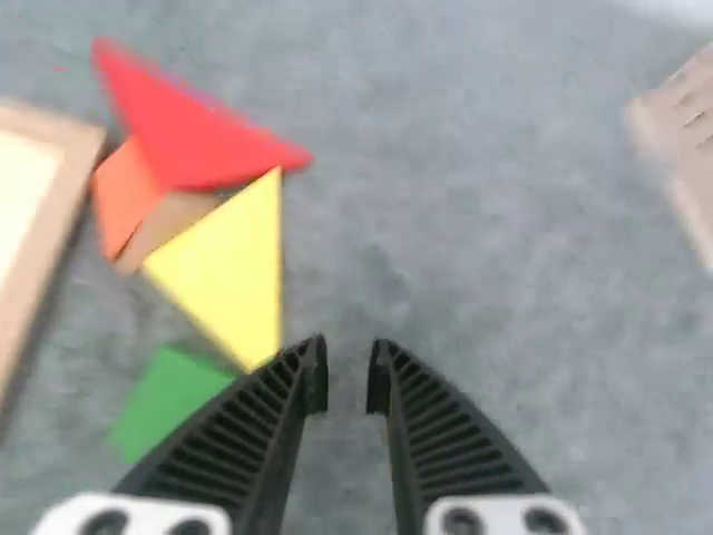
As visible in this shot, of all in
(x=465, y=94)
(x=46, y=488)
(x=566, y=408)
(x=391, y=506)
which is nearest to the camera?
(x=46, y=488)

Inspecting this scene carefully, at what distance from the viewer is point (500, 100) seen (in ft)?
0.926

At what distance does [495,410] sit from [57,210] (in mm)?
188

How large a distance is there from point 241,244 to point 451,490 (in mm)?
140

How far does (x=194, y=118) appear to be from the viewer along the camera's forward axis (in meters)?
0.213

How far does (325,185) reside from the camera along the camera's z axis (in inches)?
8.95

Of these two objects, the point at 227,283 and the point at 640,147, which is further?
the point at 640,147

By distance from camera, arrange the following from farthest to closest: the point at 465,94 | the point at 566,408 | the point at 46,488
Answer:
the point at 465,94
the point at 566,408
the point at 46,488

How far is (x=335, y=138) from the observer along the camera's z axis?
23.8 cm

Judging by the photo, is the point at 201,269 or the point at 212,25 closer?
the point at 201,269

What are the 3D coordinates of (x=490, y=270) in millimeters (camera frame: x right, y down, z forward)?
(67, 4, 243)

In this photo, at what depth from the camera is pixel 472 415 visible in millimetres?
96

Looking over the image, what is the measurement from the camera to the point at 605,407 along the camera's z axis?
237 millimetres

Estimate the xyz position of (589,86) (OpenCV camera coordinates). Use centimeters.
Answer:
(14.7, -10.8, 31.3)

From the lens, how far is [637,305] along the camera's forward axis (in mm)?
266

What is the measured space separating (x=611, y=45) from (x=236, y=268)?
29.6 cm

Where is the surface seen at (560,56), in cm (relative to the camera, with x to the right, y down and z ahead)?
(13.0, -12.6, 31.4)

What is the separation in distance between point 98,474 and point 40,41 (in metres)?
0.169

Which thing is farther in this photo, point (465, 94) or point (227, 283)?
point (465, 94)

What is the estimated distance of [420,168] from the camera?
9.78 inches

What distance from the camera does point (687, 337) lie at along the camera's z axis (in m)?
0.270

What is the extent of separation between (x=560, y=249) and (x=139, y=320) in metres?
0.202
